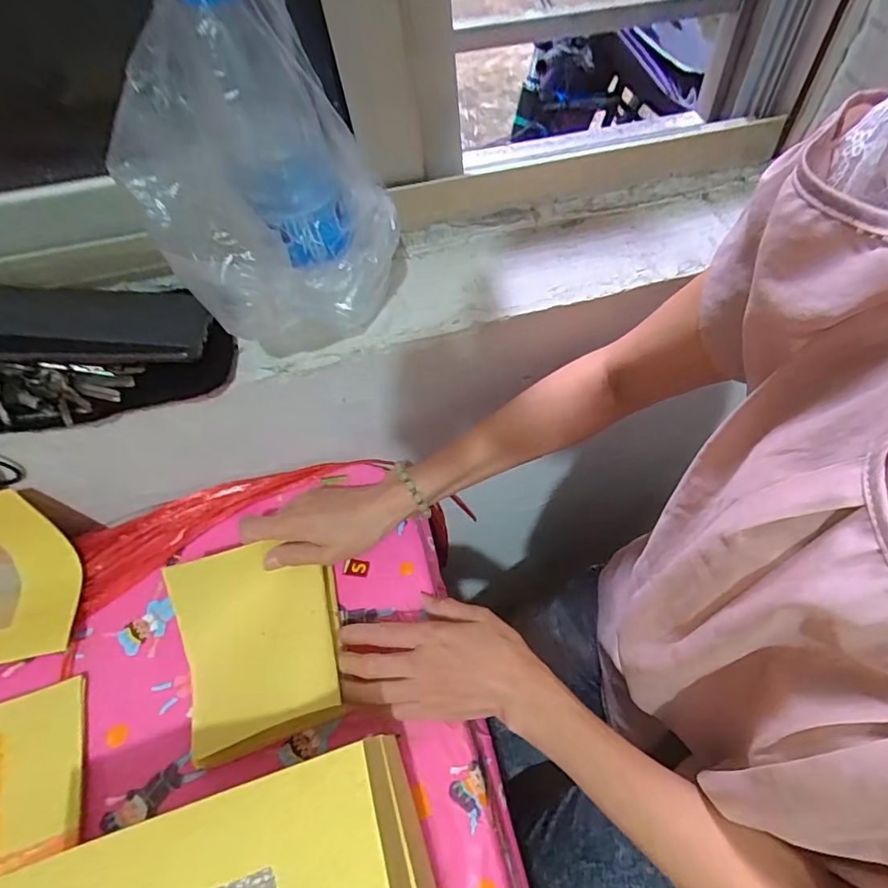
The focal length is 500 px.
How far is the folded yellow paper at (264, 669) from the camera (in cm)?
39.7
